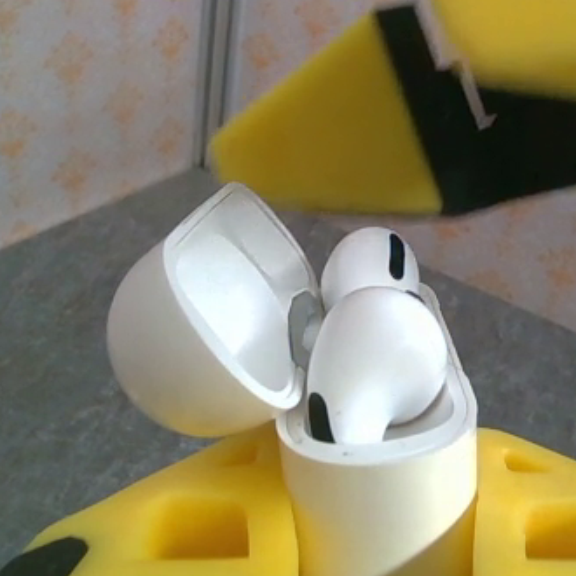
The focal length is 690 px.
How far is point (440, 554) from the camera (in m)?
0.066
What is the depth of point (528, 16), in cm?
7.0
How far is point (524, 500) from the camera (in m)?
0.068
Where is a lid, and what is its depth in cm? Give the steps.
Location: (213, 315)
Endpoints: (153, 248), (290, 407)
Size in the image = √((290 − 153)² + (407 − 248)²) = 210 px
True size ≈ 2.0 cm
Distance = focal length × true size / size in the image = 690 × 2.0 / 210 = 6.6 cm
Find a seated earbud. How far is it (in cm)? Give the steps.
Location: (379, 355)
Endpoints: (377, 287), (377, 440)
Size in the image = 440 − 287 = 153 px
True size ≈ 1.6 cm
Distance = focal length × true size / size in the image = 690 × 1.6 / 153 = 7.2 cm
